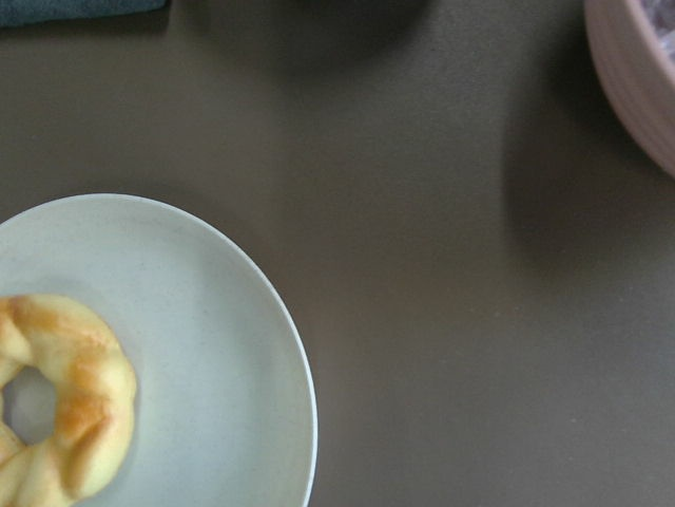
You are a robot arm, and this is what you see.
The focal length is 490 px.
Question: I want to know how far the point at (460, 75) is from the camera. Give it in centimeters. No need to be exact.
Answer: The camera is 24 cm from the point at (460, 75).

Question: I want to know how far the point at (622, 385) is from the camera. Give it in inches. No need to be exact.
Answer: Close to 9 in.

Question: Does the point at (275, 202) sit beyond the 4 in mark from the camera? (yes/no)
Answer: yes

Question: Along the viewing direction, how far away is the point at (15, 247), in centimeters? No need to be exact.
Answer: Roughly 24 cm from the viewpoint.

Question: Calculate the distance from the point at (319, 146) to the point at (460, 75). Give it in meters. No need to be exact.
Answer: They're about 0.08 m apart.

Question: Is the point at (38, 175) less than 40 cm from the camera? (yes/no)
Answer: yes

